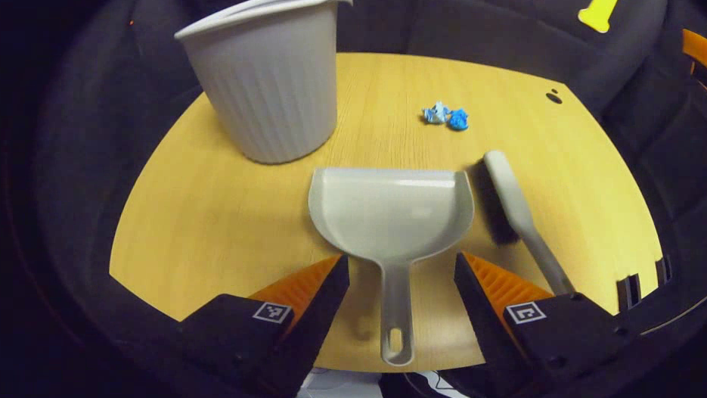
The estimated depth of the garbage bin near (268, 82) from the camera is 18.5 centimeters.
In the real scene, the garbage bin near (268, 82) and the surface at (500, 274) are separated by 23.9 centimeters, point to point.
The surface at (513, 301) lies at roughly 8.1 centimeters from the camera.
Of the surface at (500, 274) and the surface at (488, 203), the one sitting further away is the surface at (488, 203).
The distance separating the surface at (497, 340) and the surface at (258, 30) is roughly 25.3 centimeters.
